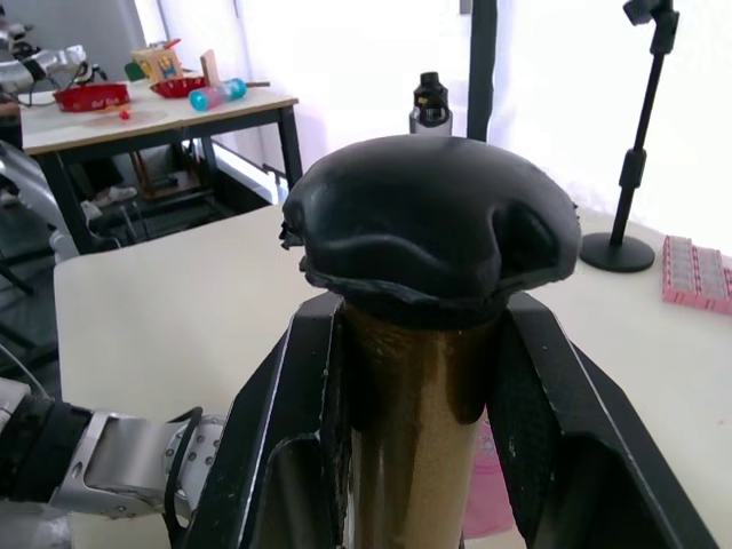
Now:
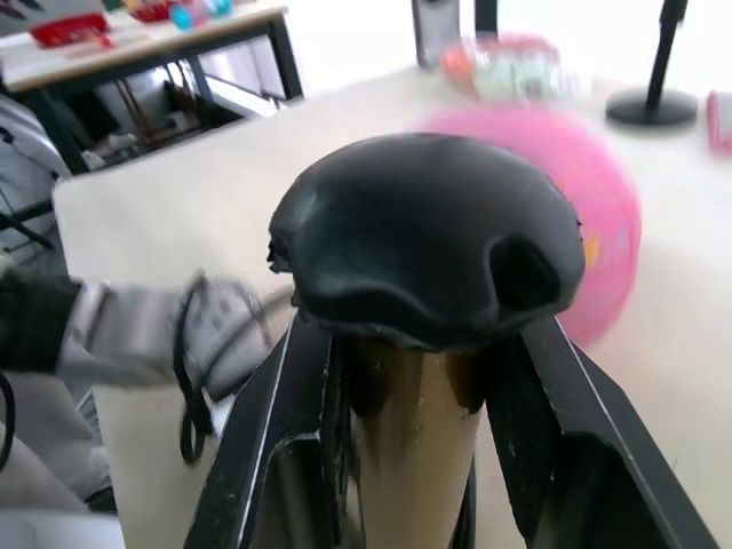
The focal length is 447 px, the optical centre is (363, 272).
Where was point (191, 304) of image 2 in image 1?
[190, 441]
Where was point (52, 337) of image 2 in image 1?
[54, 467]
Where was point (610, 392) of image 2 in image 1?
on the gripper
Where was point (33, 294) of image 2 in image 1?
[44, 425]
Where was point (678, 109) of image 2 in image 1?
[637, 254]
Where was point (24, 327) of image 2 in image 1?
[30, 457]
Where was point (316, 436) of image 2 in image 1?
on the gripper
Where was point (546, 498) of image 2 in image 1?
on the gripper
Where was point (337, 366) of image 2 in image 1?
on the gripper
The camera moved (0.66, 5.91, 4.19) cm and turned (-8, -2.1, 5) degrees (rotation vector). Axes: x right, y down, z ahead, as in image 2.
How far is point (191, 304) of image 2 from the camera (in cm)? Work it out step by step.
In image 1: (190, 441)
Lens distortion: small
Without the rotation = (190, 441) rotated by (8, 2.1, -5) degrees = (227, 384)
Shift in y = 384 - 304 = 80 px
Pixels from centre = 384 - 272 = 112 px
Depth = (focal length · move down - pixels from centre · move ahead) / shift = (447 · 5.91 - 112 · 4.19) / 80 = (2641.77 - 469.28) / 80 = 2172.49 / 80 = 27.2 cm
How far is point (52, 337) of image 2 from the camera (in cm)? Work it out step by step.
In image 1: (54, 467)
Lens distortion: small
Without the rotation = (54, 467) rotated by (8, 2.1, -5) degrees = (107, 416)
Shift in y = 416 - 337 = 79 px
Pixels from centre = 416 - 272 = 144 px
Depth = (focal length · move down - pixels from centre · move ahead) / shift = (447 · 5.91 - 144 · 4.19) / 79 = (2641.77 - 603.36) / 79 = 2038.41 / 79 = 25.8 cm
